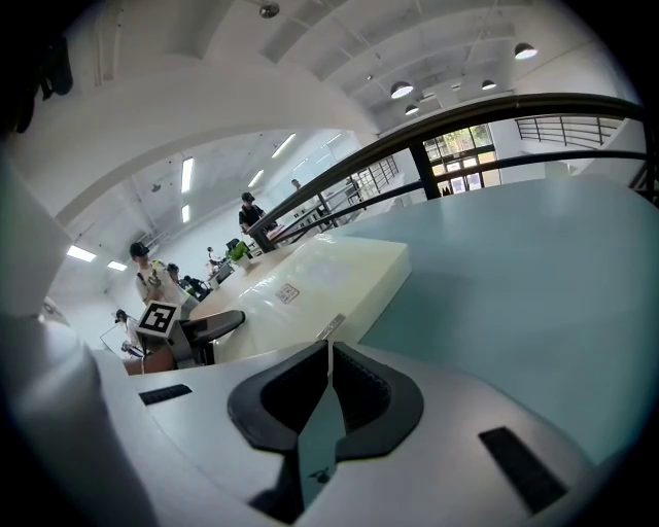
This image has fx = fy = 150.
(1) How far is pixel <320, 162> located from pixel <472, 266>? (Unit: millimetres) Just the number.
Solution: 6170
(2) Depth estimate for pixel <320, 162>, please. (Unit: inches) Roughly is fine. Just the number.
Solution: 198
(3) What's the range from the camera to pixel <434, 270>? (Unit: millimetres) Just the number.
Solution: 220
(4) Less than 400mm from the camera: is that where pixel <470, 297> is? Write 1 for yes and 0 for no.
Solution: 1
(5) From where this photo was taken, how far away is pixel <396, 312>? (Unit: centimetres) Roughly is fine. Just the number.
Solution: 19
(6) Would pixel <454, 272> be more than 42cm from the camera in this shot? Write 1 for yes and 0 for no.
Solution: 0
